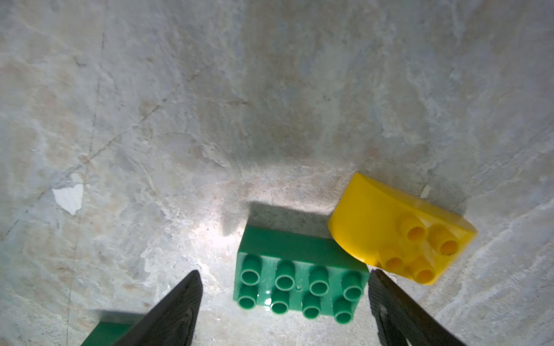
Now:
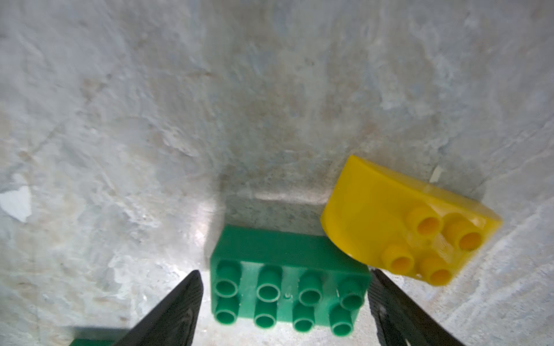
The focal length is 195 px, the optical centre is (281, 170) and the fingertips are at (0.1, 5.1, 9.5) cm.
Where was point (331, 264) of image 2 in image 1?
[336, 262]
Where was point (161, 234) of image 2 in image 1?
[190, 231]
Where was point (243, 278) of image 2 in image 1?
[263, 270]
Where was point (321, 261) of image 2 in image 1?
[328, 258]
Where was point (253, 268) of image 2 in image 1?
[272, 262]
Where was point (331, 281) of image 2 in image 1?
[336, 275]
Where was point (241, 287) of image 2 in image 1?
[261, 278]
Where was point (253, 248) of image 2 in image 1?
[272, 245]
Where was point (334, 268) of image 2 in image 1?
[339, 265]
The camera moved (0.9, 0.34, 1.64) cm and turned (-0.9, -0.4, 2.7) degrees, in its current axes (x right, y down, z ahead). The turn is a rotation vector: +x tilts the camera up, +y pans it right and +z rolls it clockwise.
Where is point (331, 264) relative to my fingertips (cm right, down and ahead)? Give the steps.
Match in image 1: (336, 262)
Lens distortion: small
Corrected for the turn = (336, 262) rotated by (0.9, 0.4, -2.7) degrees = (341, 256)
Disparity in x = 341 - 331 = 10 px
Pixels from centre = 341 - 281 = 60 px
Depth = (focal length * move right - pixels from centre * move ahead) / disparity = (195 * 0.9 - 60 * 1.64) / 10 = (175.5 - 98.4) / 10 = 77.1 / 10 = 7.7 cm
Right of the camera: about 2.0 cm
Down from the camera: about 3.5 cm
Offset = (right, down, depth) - fingertips = (2.0, 3.5, 7.7) - (0.1, 5.1, 9.5) = (1.9, -1.6, -1.8) cm
Would closing now pinch that exact spot? no
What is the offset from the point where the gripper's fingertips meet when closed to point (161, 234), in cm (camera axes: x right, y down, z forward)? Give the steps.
Match in image 1: (190, 231)
Lens distortion: small
Corrected for the turn = (190, 231) rotated by (0.9, 0.4, -2.7) degrees = (195, 232)
Disparity in x = 195 - 161 = 34 px
Pixels from centre = 195 - 281 = -86 px
Depth = (focal length * move right - pixels from centre * move ahead) / disparity = (195 * 0.9 - (-86) * 1.64) / 34 = (175.5 - (-141.04)) / 34 = 316.54 / 34 = 9.3 cm
Right of the camera: about -5.8 cm
Down from the camera: about 2.9 cm
Offset = (right, down, depth) - fingertips = (-5.8, 2.9, 9.3) - (0.1, 5.1, 9.5) = (-5.9, -2.2, -0.2) cm
Would closing now pinch that exact spot? no
